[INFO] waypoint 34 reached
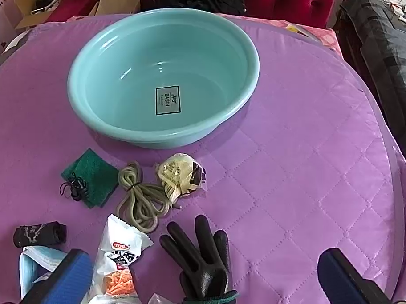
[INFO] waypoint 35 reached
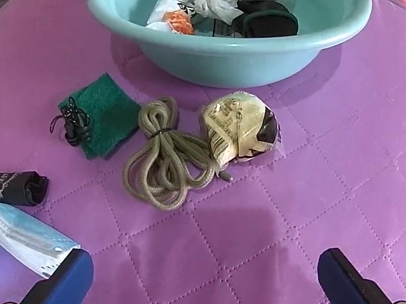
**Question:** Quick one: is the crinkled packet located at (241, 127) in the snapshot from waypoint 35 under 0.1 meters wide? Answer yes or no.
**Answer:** Yes

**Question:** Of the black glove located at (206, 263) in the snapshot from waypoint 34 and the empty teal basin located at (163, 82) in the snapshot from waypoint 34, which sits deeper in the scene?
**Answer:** The empty teal basin

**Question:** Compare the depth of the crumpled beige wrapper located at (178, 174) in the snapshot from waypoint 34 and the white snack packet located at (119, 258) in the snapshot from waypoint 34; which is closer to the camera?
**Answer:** The white snack packet

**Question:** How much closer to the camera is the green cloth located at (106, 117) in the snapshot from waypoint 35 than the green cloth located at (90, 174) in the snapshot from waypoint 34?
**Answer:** 0.13 meters

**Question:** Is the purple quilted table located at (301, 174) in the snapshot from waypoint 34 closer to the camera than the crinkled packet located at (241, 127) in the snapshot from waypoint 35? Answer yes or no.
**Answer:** No

